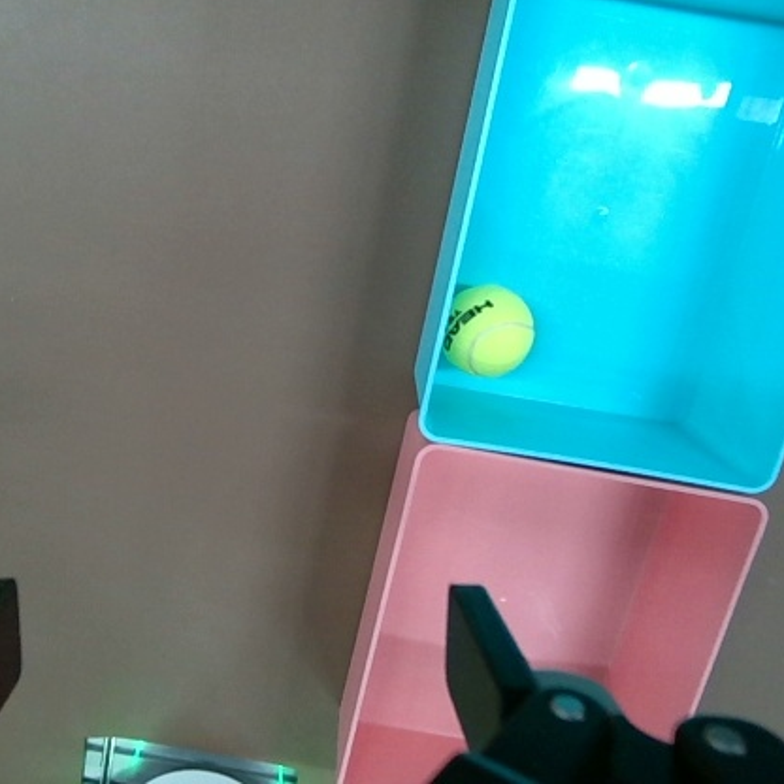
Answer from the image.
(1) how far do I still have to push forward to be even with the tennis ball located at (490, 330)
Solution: roughly 0.340 m
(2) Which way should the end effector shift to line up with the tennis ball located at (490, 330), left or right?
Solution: right
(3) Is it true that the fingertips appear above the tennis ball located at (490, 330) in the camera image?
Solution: no
